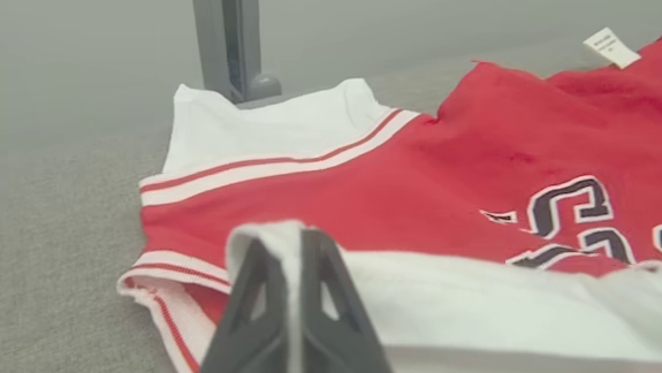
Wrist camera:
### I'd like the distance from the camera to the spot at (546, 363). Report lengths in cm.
11.7 cm.

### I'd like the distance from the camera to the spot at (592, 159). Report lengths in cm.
28.3 cm.

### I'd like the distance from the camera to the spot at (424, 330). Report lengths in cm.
11.4 cm.

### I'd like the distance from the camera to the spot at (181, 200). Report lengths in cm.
25.7 cm.

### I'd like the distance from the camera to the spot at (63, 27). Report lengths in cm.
52.7 cm.

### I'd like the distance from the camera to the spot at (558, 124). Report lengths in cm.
29.9 cm.

